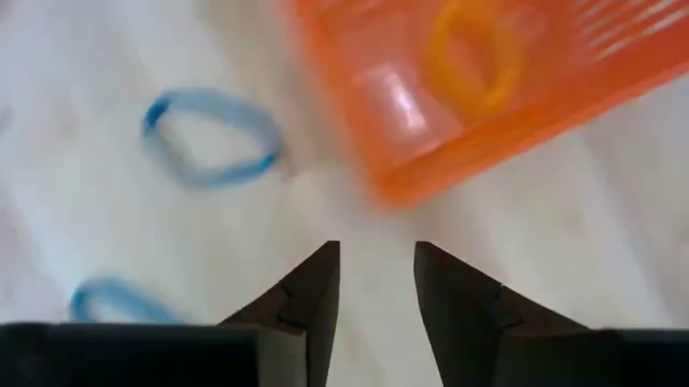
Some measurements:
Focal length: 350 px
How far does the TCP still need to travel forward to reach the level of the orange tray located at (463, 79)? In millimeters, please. 99 millimeters
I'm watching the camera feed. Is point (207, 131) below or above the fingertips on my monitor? above
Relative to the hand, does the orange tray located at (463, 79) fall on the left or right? right
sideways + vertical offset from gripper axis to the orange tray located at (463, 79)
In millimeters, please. right 52 millimeters / up 49 millimeters
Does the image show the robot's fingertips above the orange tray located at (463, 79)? no
